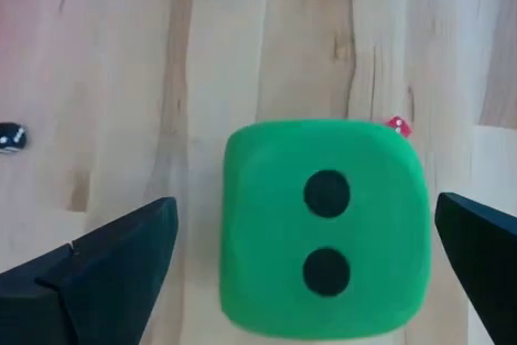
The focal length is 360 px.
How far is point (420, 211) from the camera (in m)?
0.130
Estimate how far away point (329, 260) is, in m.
0.125
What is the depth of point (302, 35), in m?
0.218
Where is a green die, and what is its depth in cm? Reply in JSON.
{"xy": [325, 266], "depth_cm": 12.4}
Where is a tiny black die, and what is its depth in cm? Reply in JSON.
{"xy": [4, 133], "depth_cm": 18.7}
